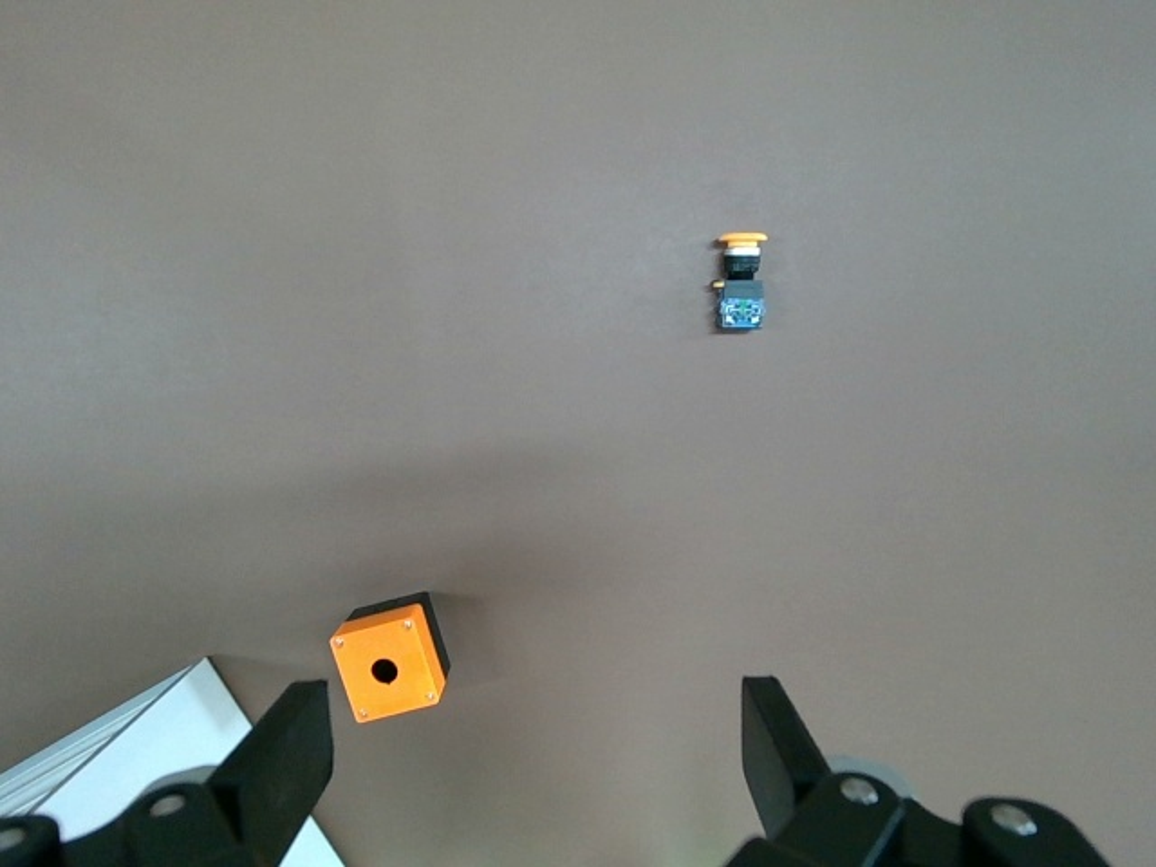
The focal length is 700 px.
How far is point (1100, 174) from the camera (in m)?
0.58
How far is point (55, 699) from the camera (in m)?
0.63
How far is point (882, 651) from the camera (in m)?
0.64
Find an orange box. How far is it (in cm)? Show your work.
Location: (391, 658)
Edge pixels: (340, 673), (442, 643)
Apparent size = sqrt((442 - 340)**2 + (673 - 643)**2) = 106 px
Real size ~ 8.5 cm
Distance = focal length * real size / apparent size = 700 * 8.5 / 106 = 56.1 cm
